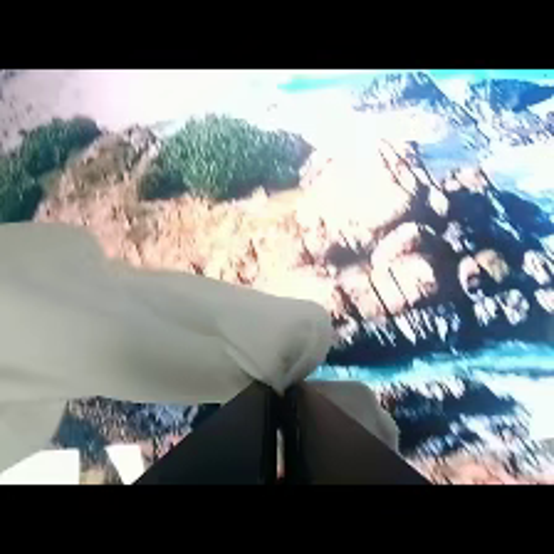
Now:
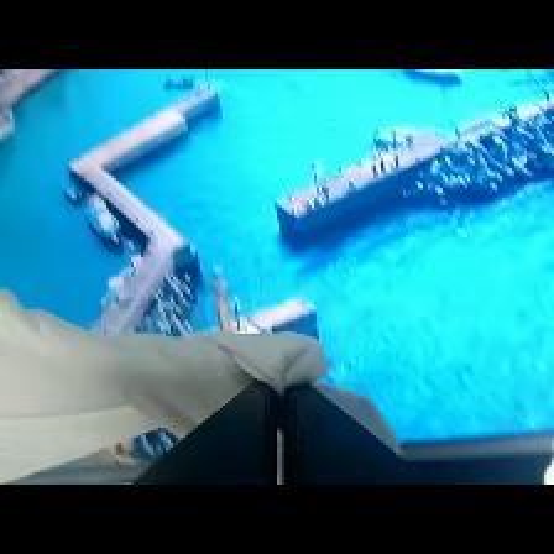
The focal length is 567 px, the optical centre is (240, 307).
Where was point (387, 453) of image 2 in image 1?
on the gripper
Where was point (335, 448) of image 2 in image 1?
on the gripper
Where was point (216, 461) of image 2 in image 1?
on the gripper
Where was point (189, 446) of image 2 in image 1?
on the gripper
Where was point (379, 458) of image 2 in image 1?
on the gripper
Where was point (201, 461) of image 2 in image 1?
on the gripper
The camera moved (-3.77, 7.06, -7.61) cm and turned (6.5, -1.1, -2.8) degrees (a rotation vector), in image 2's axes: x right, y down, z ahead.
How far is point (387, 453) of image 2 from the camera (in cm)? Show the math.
In image 1: it moves with the camera, so can't triangulate
Depth ≈ 11.1 cm
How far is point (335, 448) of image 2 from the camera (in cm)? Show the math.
In image 1: it moves with the camera, so can't triangulate
Depth ≈ 11.3 cm
